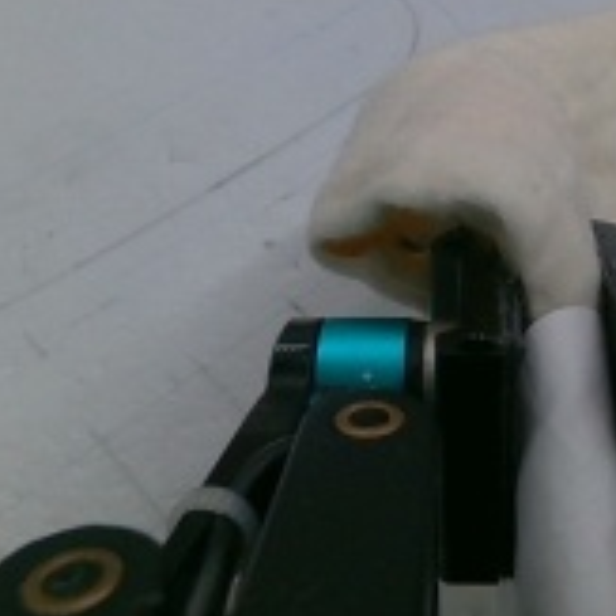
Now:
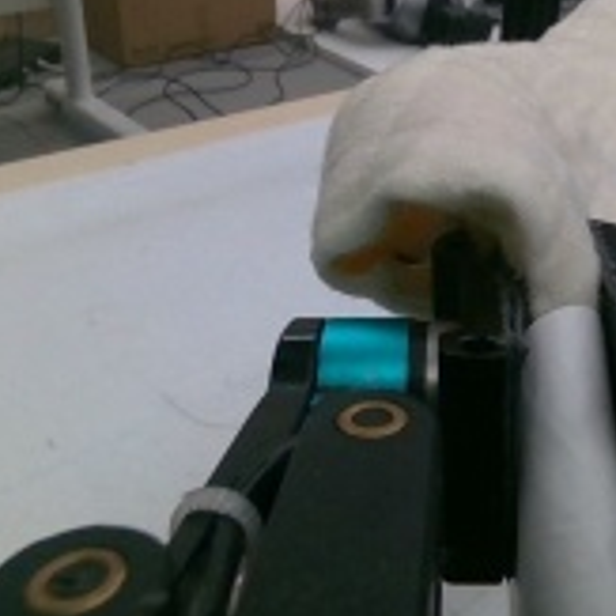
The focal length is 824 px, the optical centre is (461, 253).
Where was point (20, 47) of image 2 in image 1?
out of view
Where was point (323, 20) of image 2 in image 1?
out of view
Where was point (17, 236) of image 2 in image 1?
out of view
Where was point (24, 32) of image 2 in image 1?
out of view
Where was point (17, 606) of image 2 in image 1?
on the gripper
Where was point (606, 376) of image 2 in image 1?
on the gripper
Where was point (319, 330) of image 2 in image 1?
on the gripper
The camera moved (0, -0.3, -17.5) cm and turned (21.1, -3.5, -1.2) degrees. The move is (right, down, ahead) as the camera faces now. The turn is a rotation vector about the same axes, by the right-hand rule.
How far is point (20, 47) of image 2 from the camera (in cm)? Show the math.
In image 1: out of view, so can't triangulate
Depth by eye ≈ 219.8 cm
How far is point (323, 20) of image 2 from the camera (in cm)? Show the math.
In image 1: out of view, so can't triangulate
Depth by eye ≈ 272.1 cm
